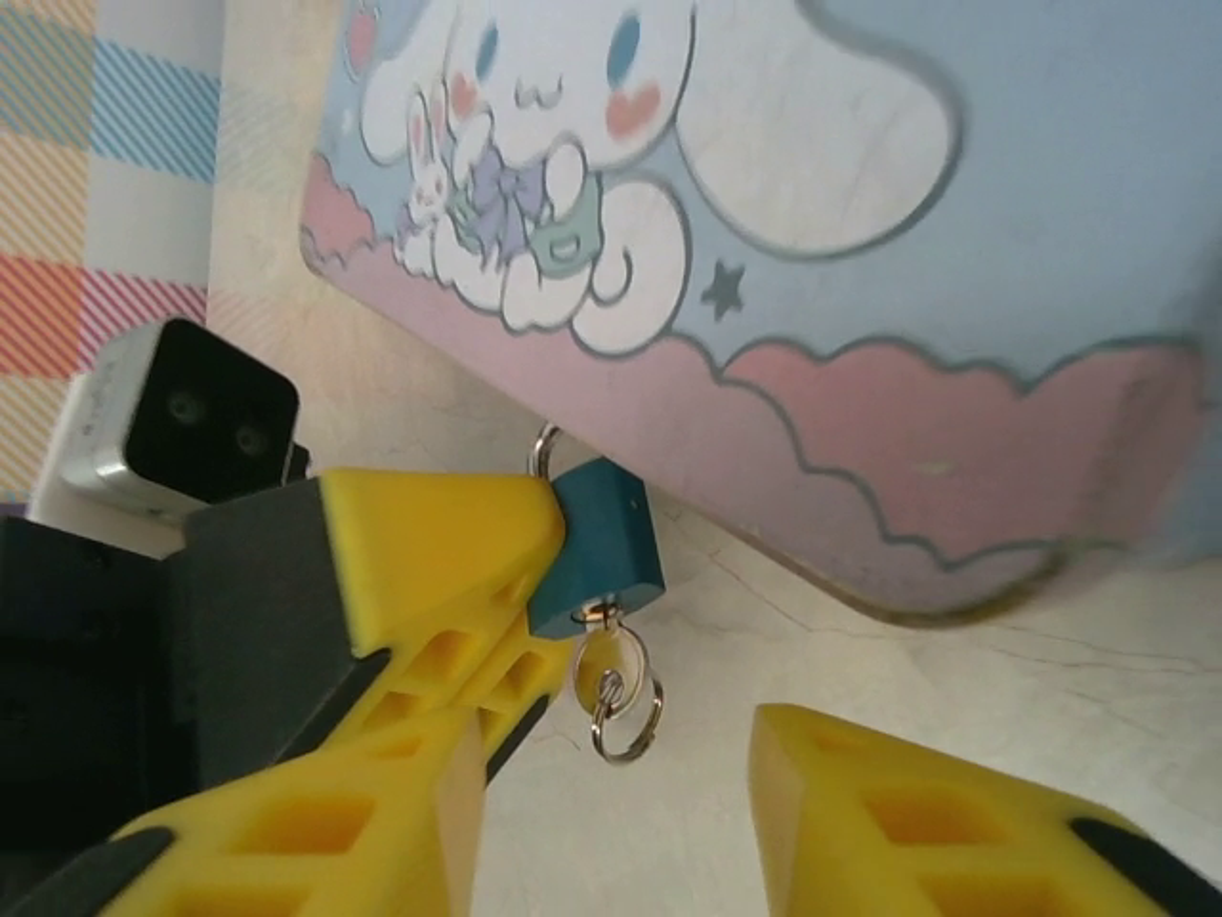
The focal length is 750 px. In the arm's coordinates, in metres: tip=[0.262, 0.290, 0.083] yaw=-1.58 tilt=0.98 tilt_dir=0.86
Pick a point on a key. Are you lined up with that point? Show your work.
Key: pixel (602, 673)
Spot straight below the gripper: (909, 672)
Offset right in the image ~ -0.021 m
Offset up in the image ~ 0.004 m
Image right, in the arm's axes = (cos(yaw), sin(yaw)) = (cos(-1.58), sin(-1.58)) = (-0.009, -1.000)
Image up, in the arm's axes = (-sin(yaw), cos(yaw)) = (1.000, -0.009)
Move = offset right * image right + offset up * image up = -0.021 * (-0.009, -1.000) + 0.004 * (1.000, -0.009) = (0.004, 0.021) m
New position = tip + move = (0.262, 0.290) + (0.004, 0.021) = (0.266, 0.311) m
Distance to move = sqrt(0.004**2 + 0.021**2) = 0.021 m
Lined up (within 0.02 m)? 0.021 >= 0.02, so no
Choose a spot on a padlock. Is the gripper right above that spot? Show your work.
Padlock: pixel (596, 545)
Spot straight below the gripper: (909, 672)
Offset right in the image ~ -0.020 m
Offset up in the image ~ 0.025 m
Image right, in the arm's axes = (cos(yaw), sin(yaw)) = (cos(-1.58), sin(-1.58)) = (-0.009, -1.000)
Image up, in the arm's axes = (-sin(yaw), cos(yaw)) = (1.000, -0.009)
Move = offset right * image right + offset up * image up = -0.020 * (-0.009, -1.000) + 0.025 * (1.000, -0.009) = (0.025, 0.020) m
New position = tip + move = (0.262, 0.290) + (0.025, 0.020) = (0.287, 0.310) m
Distance to move = sqrt(0.025**2 + 0.020**2) = 0.032 m
Lined up (within 0.02 m)? 0.032 >= 0.02, so no
